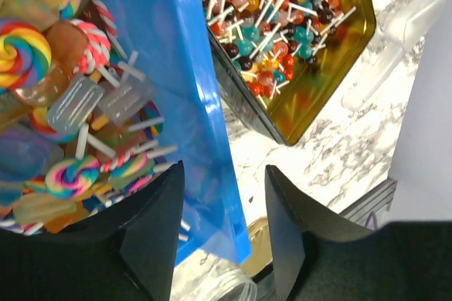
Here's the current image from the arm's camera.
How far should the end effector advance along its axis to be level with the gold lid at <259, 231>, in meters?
Around 0.070 m to go.
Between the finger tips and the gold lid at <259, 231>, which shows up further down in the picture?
The gold lid at <259, 231> is further down in the picture.
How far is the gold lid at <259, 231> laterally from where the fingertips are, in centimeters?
My estimate is 3.3 cm to the right.
